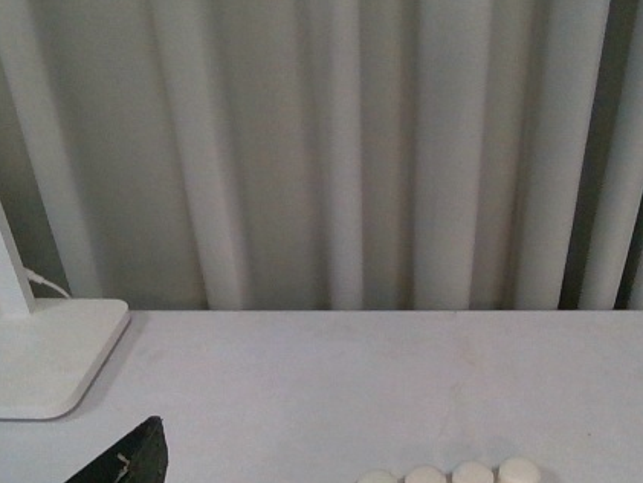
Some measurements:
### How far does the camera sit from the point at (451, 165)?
The camera sees the point at (451, 165) at a depth of 543 mm.

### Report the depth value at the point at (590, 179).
From where the picture was taken, the point at (590, 179) is about 566 mm away.

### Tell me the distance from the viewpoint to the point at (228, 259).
The camera sees the point at (228, 259) at a depth of 617 mm.

